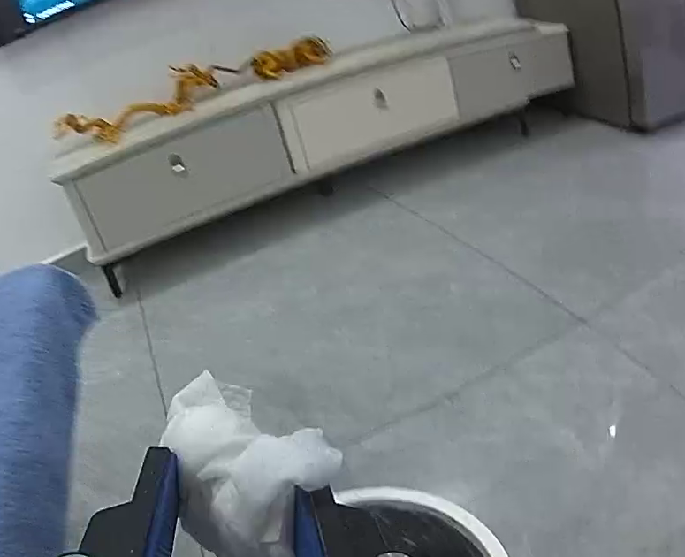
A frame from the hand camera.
Work out how far the surface at (664, 383) is from the surface at (405, 13). 152.9 cm
What's the z-distance of the surface at (458, 441) from the camera? 82.5 cm
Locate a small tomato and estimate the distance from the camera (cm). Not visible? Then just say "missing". missing
Where in the image can you see a crumpled white tissue? Not visible? Then just say "missing". (240, 482)
